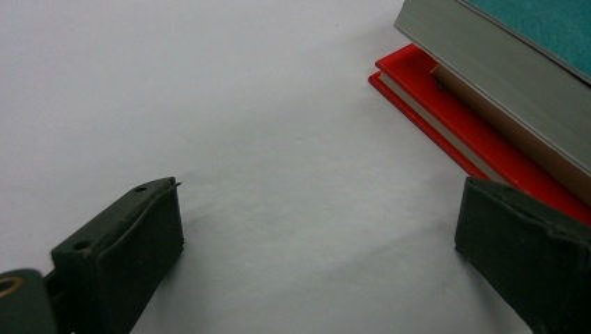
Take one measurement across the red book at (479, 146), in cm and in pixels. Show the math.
Actual size: about 1.6 cm
Endpoints: (462, 166), (494, 131)
Apparent size = sqrt((494 - 462)^2 + (166 - 131)^2) = 47 px
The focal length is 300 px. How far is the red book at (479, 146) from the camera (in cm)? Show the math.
Depth = focal length * actual size / apparent size = 300 * 1.6 / 47 = 10.2 cm
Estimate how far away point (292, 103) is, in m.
0.13
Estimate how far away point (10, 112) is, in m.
0.12
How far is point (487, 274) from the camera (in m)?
0.07
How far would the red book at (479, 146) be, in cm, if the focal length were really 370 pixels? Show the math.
Depth = focal length * actual size / apparent size = 370 * 1.6 / 47 = 12.6 cm
